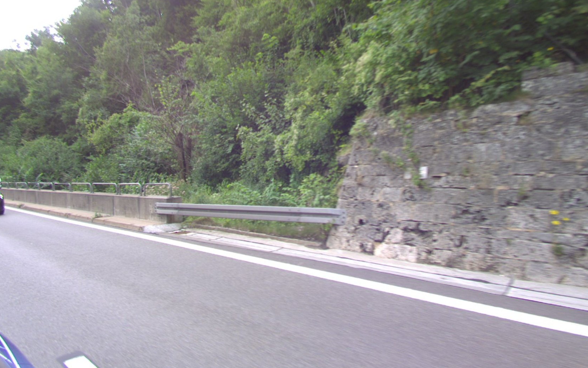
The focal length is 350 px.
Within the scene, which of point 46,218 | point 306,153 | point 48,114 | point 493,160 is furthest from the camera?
point 48,114

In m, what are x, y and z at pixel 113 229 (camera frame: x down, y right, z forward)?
(1.32, -5.39, 10.45)

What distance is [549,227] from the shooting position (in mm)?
4833

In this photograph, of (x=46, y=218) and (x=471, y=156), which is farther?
(x=46, y=218)

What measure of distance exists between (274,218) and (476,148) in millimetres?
4085

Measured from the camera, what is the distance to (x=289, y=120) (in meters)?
12.3

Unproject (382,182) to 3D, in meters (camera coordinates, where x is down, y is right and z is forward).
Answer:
(-0.03, 1.64, 6.59)

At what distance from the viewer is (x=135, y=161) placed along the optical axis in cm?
1795

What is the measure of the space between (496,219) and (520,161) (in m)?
0.91

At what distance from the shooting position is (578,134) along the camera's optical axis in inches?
193

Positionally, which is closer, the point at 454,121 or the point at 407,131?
the point at 454,121

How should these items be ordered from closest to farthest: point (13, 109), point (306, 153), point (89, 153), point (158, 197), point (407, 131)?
point (407, 131), point (306, 153), point (158, 197), point (89, 153), point (13, 109)

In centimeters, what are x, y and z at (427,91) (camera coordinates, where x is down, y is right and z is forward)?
(-169, 251, 666)

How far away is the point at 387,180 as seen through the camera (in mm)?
6554

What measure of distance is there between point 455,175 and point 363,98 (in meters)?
4.35

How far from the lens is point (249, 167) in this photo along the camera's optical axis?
14.4 m

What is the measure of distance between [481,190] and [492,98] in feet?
5.22

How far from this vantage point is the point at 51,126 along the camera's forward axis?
43.0 meters

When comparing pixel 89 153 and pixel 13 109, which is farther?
pixel 13 109

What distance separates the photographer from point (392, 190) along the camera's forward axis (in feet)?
21.1

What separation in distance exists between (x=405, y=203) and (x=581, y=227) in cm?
239

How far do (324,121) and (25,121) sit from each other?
50.5 metres

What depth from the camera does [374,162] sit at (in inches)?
269
